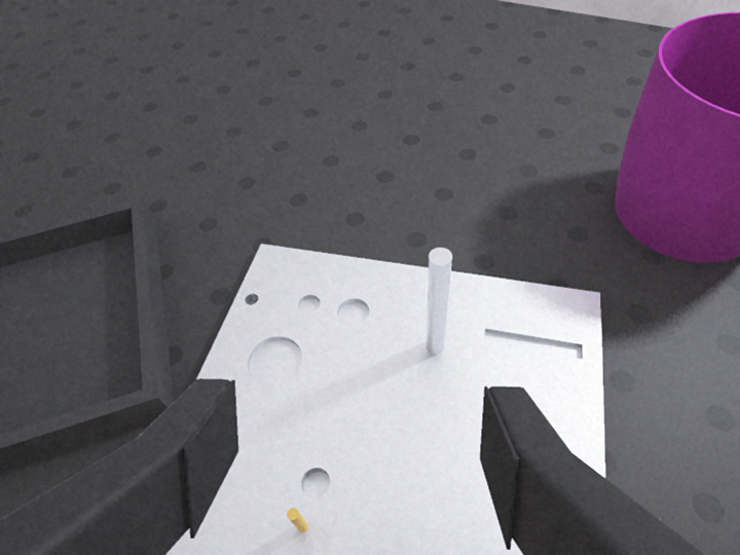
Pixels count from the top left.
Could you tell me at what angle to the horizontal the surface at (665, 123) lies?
roughly 89 degrees
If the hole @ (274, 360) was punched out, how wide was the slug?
roughly 2.7 cm
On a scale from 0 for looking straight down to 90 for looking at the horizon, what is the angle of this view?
roughly 37 degrees
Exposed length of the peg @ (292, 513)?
roughly 2.1 cm
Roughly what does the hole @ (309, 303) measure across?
roughly 1.2 cm
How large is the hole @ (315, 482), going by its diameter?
roughly 1.2 cm
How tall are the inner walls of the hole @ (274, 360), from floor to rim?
roughly 0.3 cm
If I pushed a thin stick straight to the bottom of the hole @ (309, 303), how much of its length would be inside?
roughly 0.3 cm
